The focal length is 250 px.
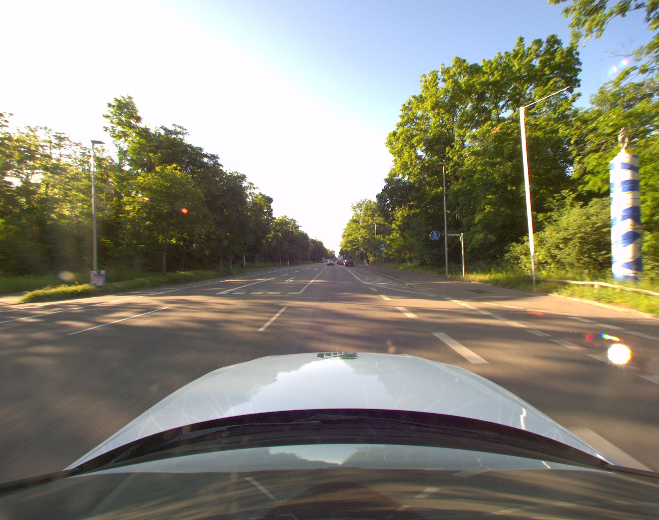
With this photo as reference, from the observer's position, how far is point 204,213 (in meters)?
19.4

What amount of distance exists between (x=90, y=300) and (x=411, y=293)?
48.0 feet

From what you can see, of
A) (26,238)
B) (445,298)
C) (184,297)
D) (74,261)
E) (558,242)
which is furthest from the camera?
(74,261)

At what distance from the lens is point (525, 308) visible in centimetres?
753

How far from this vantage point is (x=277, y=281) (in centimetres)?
1785

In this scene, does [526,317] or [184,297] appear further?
[184,297]

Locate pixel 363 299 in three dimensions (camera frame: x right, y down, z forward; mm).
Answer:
(1307, 1503, 9522)

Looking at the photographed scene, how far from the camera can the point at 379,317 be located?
21.5 feet

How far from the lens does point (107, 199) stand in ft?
104

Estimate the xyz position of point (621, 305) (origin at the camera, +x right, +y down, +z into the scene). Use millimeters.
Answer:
(8135, 1245, 6744)

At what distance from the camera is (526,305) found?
783 centimetres

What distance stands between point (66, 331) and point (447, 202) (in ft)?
74.4

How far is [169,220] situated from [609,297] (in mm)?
22013

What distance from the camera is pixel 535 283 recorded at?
10377 millimetres

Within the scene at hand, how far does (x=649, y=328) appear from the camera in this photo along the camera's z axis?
202 inches

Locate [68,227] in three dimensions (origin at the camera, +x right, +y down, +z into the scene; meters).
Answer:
(-31.01, -3.84, 30.01)

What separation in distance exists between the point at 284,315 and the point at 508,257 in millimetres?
14158

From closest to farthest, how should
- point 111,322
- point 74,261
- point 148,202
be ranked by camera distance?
point 111,322 → point 148,202 → point 74,261

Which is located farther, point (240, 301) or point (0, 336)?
point (240, 301)

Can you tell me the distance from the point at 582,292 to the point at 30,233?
125 ft

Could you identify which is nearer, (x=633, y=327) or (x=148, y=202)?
(x=633, y=327)

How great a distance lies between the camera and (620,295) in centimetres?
720

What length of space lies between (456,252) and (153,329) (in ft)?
77.2
